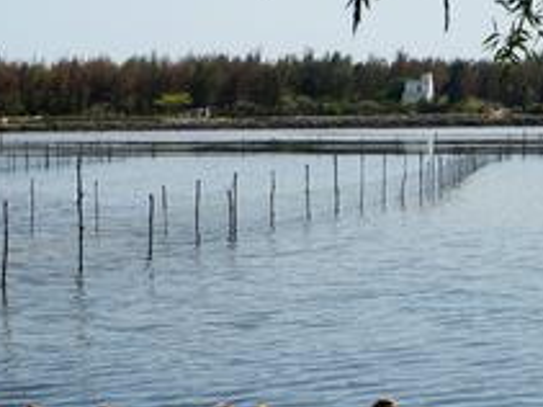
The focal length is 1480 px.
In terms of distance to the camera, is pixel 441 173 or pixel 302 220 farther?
pixel 441 173

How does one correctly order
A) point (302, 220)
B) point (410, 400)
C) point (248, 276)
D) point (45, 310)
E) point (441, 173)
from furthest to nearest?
point (441, 173), point (302, 220), point (248, 276), point (45, 310), point (410, 400)

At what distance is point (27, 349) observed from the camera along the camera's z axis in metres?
28.5

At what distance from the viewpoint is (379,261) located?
44.6 m

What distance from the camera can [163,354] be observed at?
28.1 m

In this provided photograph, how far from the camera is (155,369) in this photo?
26.3 meters

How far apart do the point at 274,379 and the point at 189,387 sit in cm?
167

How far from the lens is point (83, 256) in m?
44.8

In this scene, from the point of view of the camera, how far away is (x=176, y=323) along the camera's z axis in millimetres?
32068

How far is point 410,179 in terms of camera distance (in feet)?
254

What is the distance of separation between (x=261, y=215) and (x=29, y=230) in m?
10.7

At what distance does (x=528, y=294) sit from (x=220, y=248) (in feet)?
43.3

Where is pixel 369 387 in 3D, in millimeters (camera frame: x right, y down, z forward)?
(1583, 3017, 24742)

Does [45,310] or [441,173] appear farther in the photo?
[441,173]

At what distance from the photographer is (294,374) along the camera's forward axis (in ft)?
85.4

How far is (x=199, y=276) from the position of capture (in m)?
40.7

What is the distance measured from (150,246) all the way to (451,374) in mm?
20157

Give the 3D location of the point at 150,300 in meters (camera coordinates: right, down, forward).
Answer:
(-2.93, 2.34, 35.90)

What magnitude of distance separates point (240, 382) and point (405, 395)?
2845 millimetres

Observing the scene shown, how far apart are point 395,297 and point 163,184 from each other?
41.7m

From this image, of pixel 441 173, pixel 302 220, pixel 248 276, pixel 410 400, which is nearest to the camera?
pixel 410 400

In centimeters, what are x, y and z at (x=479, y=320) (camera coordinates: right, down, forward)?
(449, 254, 3300)
